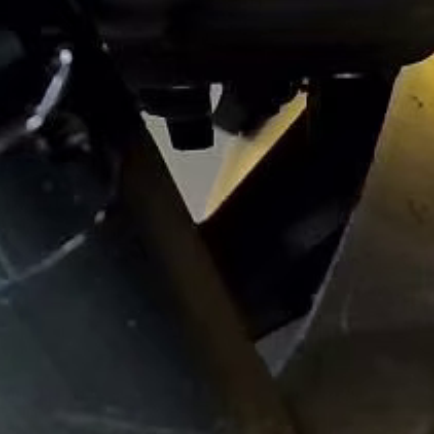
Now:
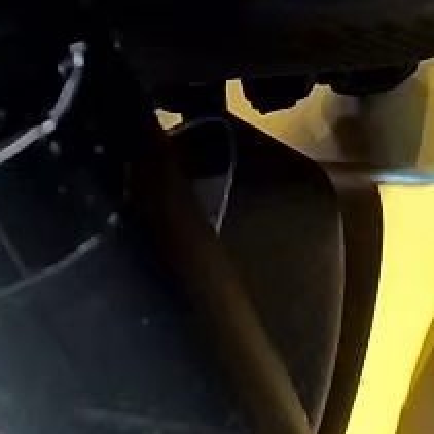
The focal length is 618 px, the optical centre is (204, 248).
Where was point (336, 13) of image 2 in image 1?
on the gripper
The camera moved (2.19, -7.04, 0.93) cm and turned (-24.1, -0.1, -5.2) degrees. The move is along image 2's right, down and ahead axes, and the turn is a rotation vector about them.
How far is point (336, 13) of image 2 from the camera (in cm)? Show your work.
Match in image 1: it moves with the camera, so can't triangulate
Depth by eye ≈ 5.8 cm
